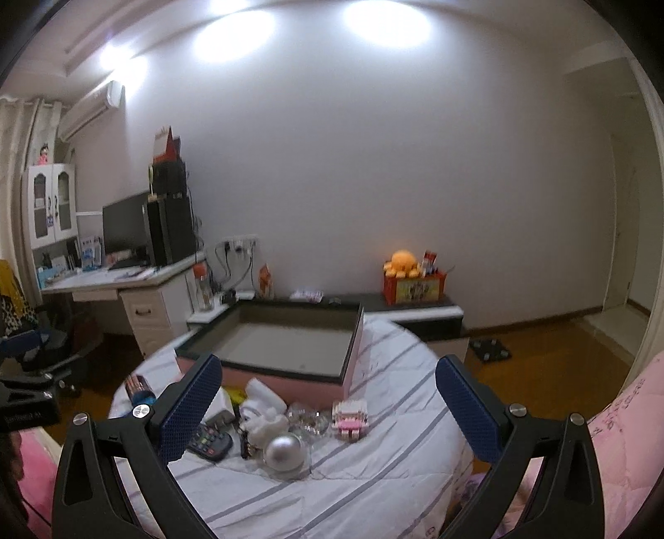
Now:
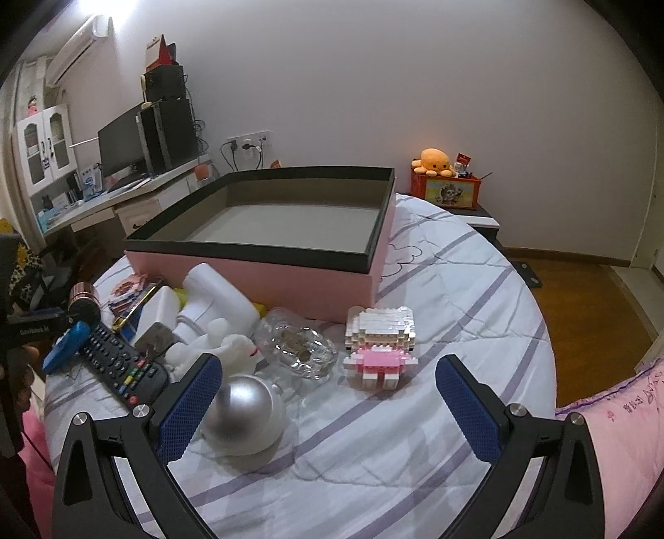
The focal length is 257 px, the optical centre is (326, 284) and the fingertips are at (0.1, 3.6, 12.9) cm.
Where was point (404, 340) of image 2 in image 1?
[361, 415]
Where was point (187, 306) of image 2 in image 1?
[248, 401]
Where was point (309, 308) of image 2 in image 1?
[312, 402]
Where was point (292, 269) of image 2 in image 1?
[303, 382]
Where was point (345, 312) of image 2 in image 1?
[331, 403]
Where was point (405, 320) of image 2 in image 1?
[362, 406]
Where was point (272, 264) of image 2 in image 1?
[288, 378]
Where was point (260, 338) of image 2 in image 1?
[290, 416]
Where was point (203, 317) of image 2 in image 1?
[259, 406]
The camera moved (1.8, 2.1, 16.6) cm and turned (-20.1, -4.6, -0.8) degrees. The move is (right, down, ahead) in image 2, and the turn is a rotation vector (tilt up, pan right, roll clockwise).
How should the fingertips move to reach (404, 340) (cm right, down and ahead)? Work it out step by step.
Same point in image 1: (361, 415)
Lens distortion: noticeable, but triangulation still works here
Without the rotation = (361, 415) rotated by (20.1, 4.6, 0.8) degrees = (377, 317)
Disparity in x = 377 - 404 = -27 px
Pixels from centre = 377 - 326 = 51 px
Depth = (focal length · move right - pixels from centre · move ahead) / disparity = (257 · 1.8 - 51 · 16.6) / (-27) = (462.6 - 846.6) / (-27) = -384 / (-27) = 14.2 cm
Right of the camera ≈ 4.5 cm
Down from the camera ≈ 3.3 cm
Offset = (right, down, depth) - fingertips = (4.5, 3.3, 14.2) - (0.1, 3.6, 12.9) = (4.4, -0.3, 1.3) cm
Would the fingertips close on that exact spot? maybe
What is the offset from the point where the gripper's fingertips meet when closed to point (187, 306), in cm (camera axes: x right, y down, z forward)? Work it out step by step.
Same point in image 1: (248, 401)
Lens distortion: noticeable, but triangulation still works here
Without the rotation = (248, 401) rotated by (20.1, 4.6, 0.8) degrees = (275, 302)
Disparity in x = 275 - 187 = 88 px
Pixels from centre = 275 - 326 = -51 px
Depth = (focal length · move right - pixels from centre · move ahead) / disparity = (257 · 1.8 - (-51) · 16.6) / 88 = (462.6 - (-846.6)) / 88 = 1309.2 / 88 = 14.9 cm
Right of the camera ≈ -9.0 cm
Down from the camera ≈ 1.5 cm
Offset = (right, down, depth) - fingertips = (-9.0, 1.5, 14.9) - (0.1, 3.6, 12.9) = (-9.1, -2.1, 2.0) cm
Would the fingertips close on that exact spot? no
